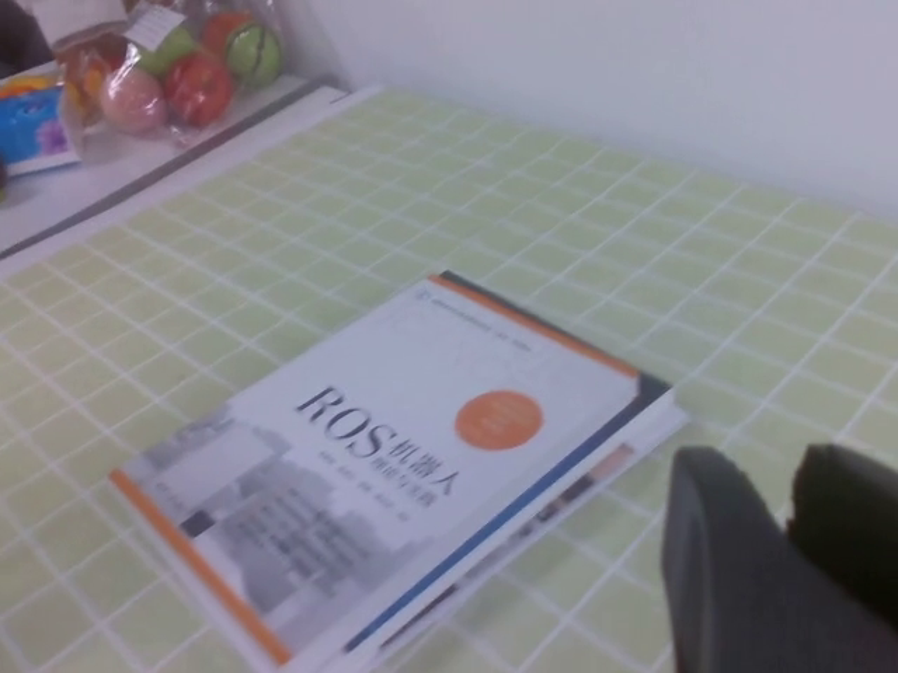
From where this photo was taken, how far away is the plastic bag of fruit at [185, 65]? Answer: 103.8 centimetres.
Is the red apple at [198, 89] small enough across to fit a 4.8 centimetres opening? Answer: No.
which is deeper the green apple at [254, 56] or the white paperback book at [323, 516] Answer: The green apple.
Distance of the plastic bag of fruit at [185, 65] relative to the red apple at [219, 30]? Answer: 8.7 centimetres.
